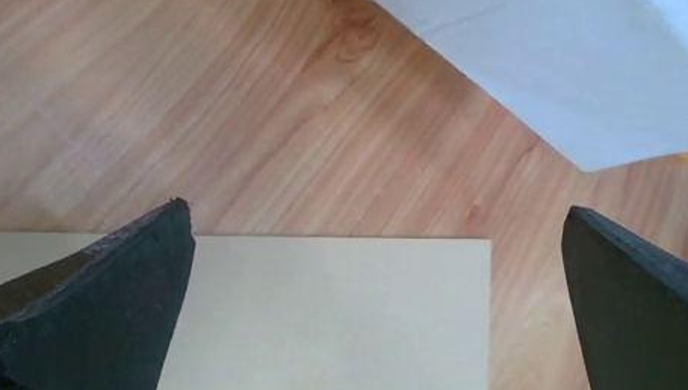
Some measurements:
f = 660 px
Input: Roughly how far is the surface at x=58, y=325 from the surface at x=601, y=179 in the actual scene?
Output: About 33.7 cm apart.
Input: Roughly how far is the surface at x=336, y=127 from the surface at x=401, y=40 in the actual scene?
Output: About 5.2 cm apart.
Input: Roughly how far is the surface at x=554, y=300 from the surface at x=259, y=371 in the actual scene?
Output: About 17.9 cm apart.
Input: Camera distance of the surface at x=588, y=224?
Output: It's roughly 13.0 cm from the lens.
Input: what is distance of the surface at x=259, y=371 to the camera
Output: Close to 22.0 cm.
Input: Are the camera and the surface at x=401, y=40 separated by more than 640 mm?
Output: Nope
